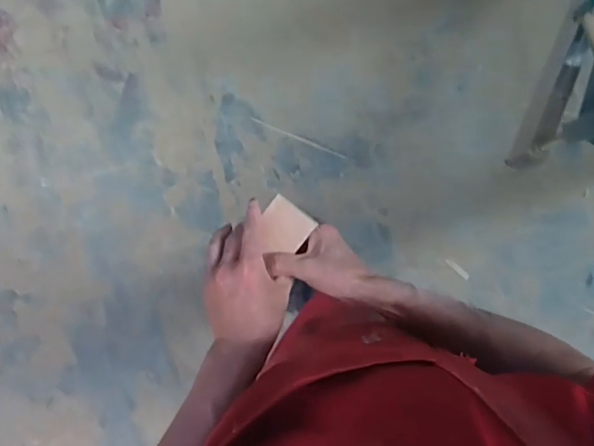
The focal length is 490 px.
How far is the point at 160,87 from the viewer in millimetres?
1502

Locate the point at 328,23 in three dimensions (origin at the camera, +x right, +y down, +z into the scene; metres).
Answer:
(0.095, -0.596, 1.474)

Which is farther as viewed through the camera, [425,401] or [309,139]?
[309,139]

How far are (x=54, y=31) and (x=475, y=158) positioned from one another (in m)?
1.34

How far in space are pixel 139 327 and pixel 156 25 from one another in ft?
3.01

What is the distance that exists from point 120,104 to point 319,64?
613 mm

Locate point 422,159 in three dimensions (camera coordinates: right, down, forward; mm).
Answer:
(382, -195, 1510)

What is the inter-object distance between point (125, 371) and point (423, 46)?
131.5cm

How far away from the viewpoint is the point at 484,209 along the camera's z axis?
149.7 centimetres

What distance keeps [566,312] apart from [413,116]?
0.74 m

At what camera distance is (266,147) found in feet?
4.90

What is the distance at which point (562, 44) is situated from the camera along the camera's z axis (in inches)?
41.97

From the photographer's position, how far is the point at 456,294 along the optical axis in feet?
4.86

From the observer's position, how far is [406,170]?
1505 millimetres

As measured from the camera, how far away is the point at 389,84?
1.49 meters

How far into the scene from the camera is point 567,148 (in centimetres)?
148.1

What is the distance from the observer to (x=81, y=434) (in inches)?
57.14

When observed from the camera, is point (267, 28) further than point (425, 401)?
Yes

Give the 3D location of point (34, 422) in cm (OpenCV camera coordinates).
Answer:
(-77.7, 59.2, 146.2)

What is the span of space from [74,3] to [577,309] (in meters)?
1.78
